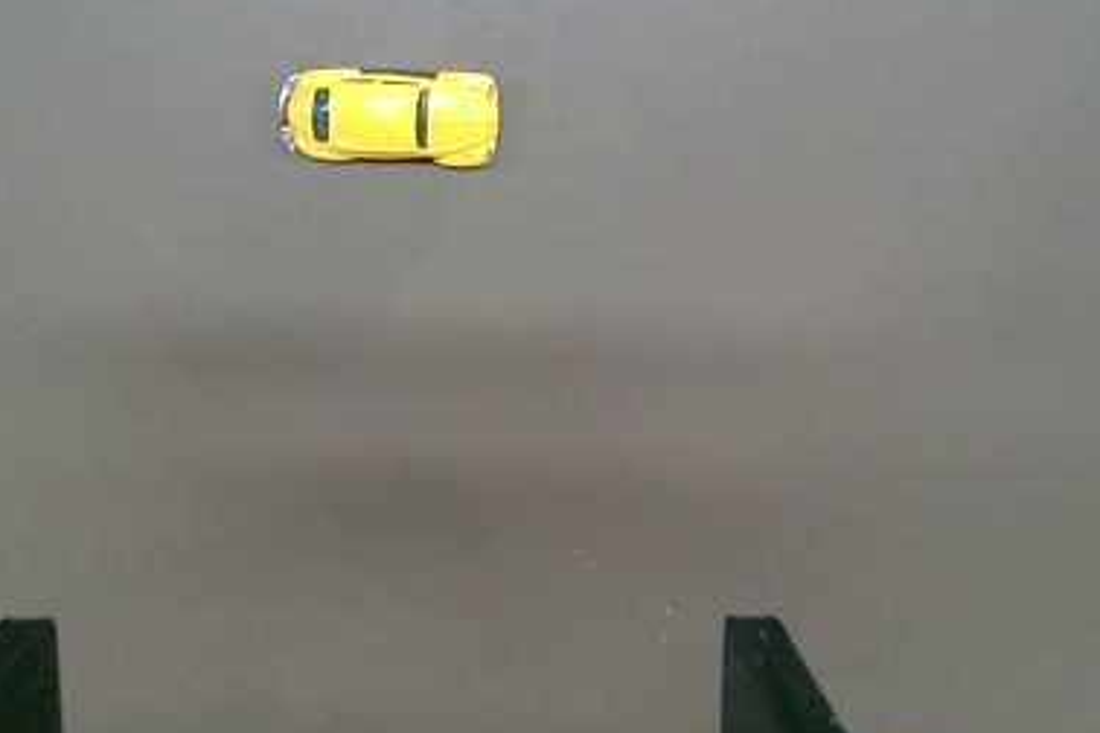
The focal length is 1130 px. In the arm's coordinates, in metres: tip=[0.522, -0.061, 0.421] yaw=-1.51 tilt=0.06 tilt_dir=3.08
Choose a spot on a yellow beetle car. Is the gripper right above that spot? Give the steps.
Yellow beetle car: at (344, 111)
Where the gripper would land: (452, 209)
Offset right in the image ≈ -0.050 m
Offset up in the image ≈ 0.053 m
Image right, in the arm's axes = (cos(yaw), sin(yaw)) = (cos(-1.51), sin(-1.51)) = (0.061, -0.998)
Image up, in the arm's axes = (-sin(yaw), cos(yaw)) = (0.998, 0.061)
Move = offset right × image right + offset up × image up = -0.050 × (0.061, -0.998) + 0.053 × (0.998, 0.061) = (0.050, 0.053) m
Goal = tip + move = (0.522, -0.061) + (0.050, 0.053) = (0.572, -0.008) m
Length of the move = √(0.050² + 0.053²) = 0.073 m
Lined up (within 0.02 m)? 0.073 ≥ 0.02, so no
